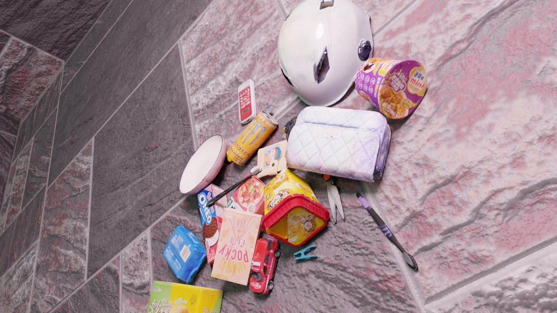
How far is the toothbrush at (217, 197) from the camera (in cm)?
96.1
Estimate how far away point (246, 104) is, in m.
1.112
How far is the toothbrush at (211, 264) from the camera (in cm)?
102.5
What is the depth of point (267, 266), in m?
0.835
